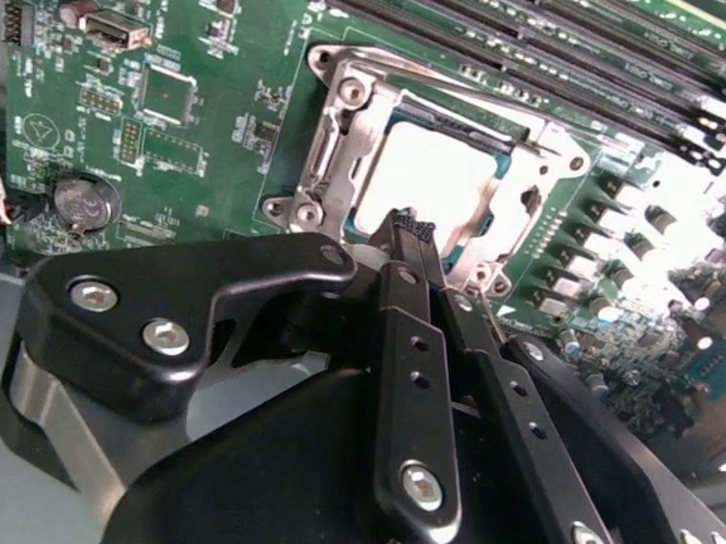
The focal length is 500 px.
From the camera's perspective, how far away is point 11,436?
0.08 metres

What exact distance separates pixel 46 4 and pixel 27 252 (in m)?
0.10

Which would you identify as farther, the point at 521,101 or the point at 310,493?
the point at 521,101

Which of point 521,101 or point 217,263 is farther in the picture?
point 521,101

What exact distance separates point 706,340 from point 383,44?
174 millimetres

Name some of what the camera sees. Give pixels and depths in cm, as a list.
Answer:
- cpu cover [343,150]: 16.8 cm

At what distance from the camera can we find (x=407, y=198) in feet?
0.57

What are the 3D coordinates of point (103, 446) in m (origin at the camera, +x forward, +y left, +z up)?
(0.065, 0.034, -0.023)

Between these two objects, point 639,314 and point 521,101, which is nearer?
point 521,101

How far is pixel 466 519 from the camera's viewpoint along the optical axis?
70 mm

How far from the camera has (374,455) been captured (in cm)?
6.6

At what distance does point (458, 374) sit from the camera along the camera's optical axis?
0.10 metres

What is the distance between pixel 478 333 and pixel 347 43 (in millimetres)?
101

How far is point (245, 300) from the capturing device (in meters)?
0.09

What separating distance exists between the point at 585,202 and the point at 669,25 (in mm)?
61

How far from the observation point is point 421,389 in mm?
81

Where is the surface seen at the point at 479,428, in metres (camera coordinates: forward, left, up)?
(0.089, -0.021, -0.028)

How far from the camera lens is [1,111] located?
185 millimetres
